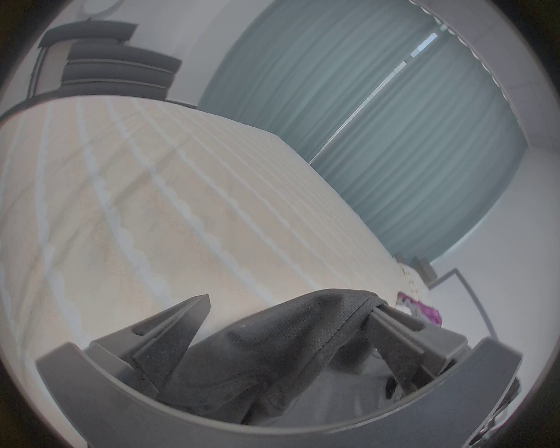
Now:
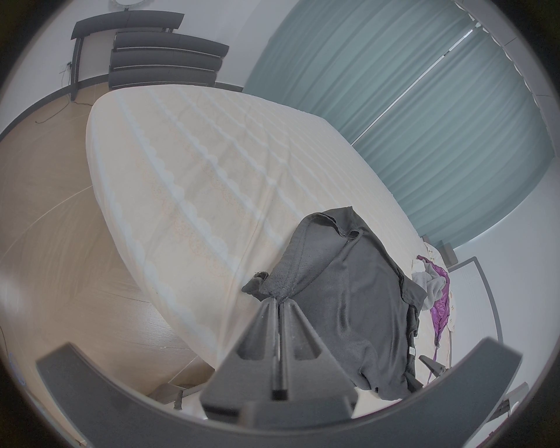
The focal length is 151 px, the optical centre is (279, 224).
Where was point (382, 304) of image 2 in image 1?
out of view
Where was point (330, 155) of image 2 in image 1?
[263, 173]
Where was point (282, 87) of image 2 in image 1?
[237, 104]
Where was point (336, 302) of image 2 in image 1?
out of view
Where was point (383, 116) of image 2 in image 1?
[345, 128]
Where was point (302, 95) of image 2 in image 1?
[257, 111]
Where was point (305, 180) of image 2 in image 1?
[147, 234]
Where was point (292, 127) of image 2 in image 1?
[199, 134]
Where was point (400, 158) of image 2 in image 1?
[365, 173]
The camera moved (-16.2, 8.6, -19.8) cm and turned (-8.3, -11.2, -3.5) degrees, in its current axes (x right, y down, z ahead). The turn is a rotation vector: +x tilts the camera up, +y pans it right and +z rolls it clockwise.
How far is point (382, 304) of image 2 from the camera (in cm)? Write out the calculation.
In image 1: out of view, so can't triangulate
Estimated depth ≈ 27.1 cm
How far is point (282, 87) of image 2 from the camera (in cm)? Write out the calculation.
In image 1: (237, 104)
Lens distortion: too large to triangulate
Estimated depth ≈ 141.3 cm
